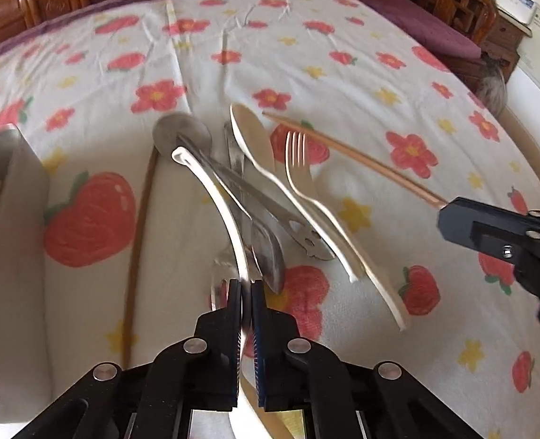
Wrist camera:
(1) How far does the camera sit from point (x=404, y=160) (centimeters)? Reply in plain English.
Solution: The depth of point (x=404, y=160) is 23.1 cm.
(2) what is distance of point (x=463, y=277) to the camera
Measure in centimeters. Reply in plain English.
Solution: The image puts point (x=463, y=277) at a depth of 18.0 cm.
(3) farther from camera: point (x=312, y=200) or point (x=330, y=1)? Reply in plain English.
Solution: Of point (x=312, y=200) and point (x=330, y=1), the camera is farther from point (x=330, y=1).
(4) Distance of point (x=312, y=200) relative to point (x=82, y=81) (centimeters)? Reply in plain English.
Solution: In the real scene, point (x=82, y=81) and point (x=312, y=200) are separated by 29.4 cm, point to point.
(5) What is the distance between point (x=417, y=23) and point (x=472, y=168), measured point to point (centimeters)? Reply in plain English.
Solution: The actual distance between point (x=417, y=23) and point (x=472, y=168) is close to 78.4 cm.
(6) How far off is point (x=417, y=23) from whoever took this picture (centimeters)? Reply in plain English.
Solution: In camera coordinates, point (x=417, y=23) has a depth of 69.1 cm.
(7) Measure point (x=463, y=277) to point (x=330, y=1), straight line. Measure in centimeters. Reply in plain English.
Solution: A straight line from point (x=463, y=277) to point (x=330, y=1) would be 54.7 cm long.
